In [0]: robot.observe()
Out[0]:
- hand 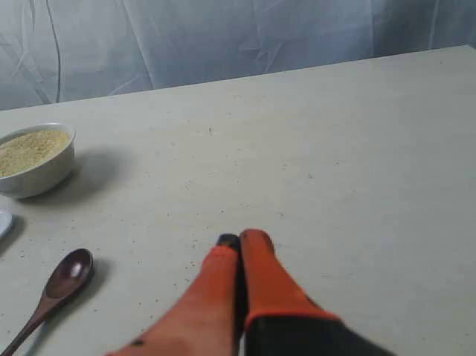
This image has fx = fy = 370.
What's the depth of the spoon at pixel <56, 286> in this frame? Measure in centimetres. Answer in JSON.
{"value_cm": 32.8}

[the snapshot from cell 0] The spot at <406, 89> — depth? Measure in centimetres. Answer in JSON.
{"value_cm": 53.9}

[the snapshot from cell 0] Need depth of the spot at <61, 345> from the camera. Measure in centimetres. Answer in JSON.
{"value_cm": 29.2}

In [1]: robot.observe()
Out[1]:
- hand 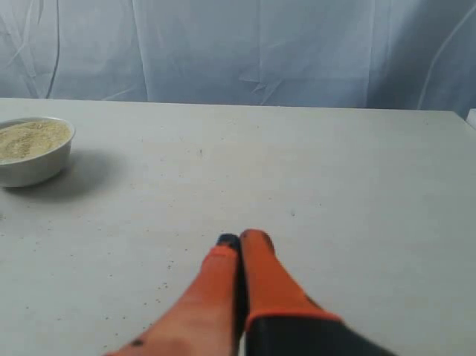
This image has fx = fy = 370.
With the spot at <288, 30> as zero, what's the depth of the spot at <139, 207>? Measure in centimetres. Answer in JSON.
{"value_cm": -28.4}

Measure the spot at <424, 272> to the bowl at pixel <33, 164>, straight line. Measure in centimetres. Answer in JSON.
{"value_cm": 42.4}

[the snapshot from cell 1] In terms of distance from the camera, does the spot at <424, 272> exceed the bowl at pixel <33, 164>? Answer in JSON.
{"value": false}

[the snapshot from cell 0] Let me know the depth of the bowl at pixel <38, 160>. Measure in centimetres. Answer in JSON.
{"value_cm": 45.9}

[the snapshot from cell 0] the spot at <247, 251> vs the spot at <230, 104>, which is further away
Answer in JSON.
{"value": "spot at <230, 104>"}

